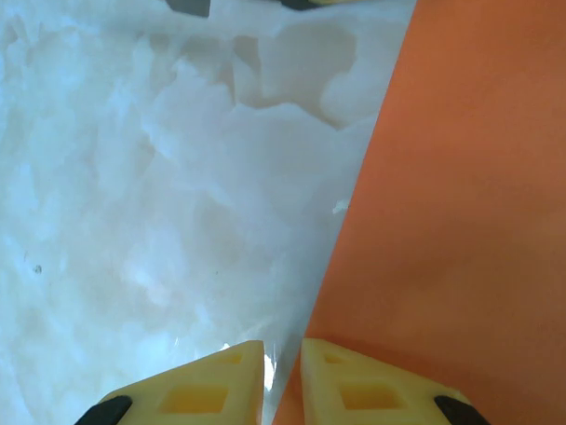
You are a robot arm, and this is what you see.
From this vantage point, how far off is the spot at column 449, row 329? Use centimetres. 8.0 centimetres
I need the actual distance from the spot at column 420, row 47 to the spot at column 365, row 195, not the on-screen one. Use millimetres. 37 millimetres
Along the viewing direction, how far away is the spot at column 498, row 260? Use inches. 3.0 inches
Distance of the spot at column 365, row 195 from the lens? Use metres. 0.090 metres
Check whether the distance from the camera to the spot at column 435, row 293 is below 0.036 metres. no
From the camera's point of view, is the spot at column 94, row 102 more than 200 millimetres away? no
